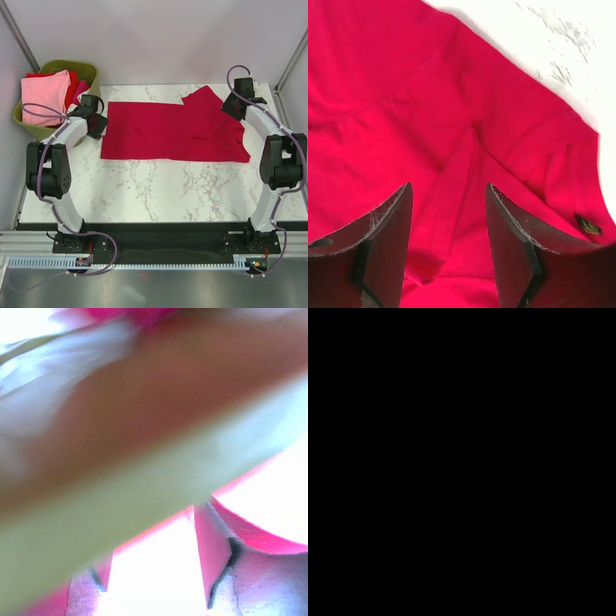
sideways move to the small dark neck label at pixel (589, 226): right by 11 centimetres
